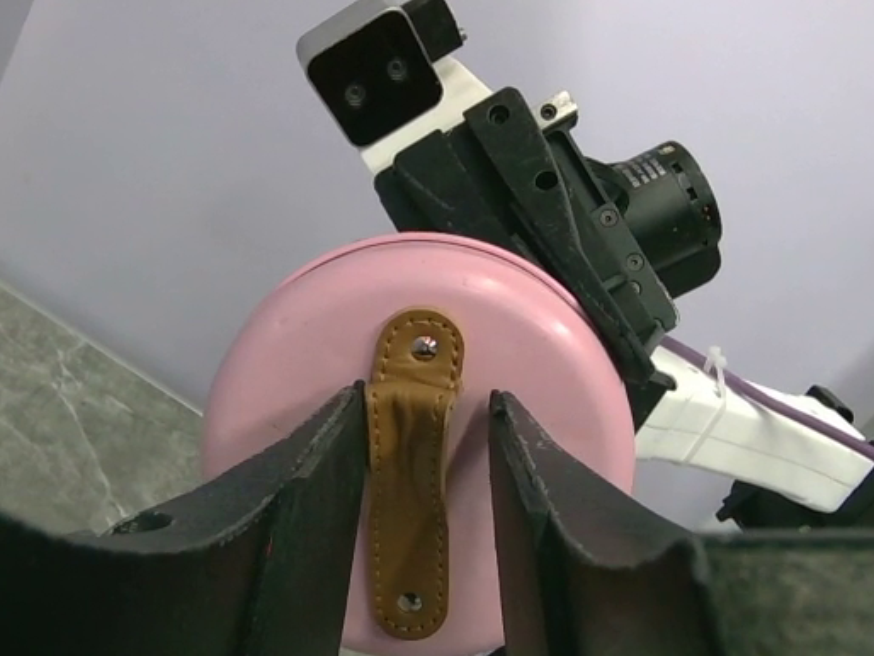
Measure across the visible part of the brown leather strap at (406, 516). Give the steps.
Real size ≈ 7.6 cm
Endpoints: (399, 635), (419, 308)
Size in pixels = √((419 - 399)² + (635 - 308)²) = 328 px
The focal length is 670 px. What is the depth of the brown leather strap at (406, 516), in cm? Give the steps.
Distance from the camera = focal length × real size / size in pixels = 670 × 7.6 / 328 = 15.5 cm
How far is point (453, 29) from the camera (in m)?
0.249
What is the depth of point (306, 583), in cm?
8.1
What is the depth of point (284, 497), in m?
0.085
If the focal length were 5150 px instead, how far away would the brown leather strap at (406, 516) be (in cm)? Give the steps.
Distance from the camera = focal length × real size / size in pixels = 5150 × 7.6 / 328 = 119.3 cm
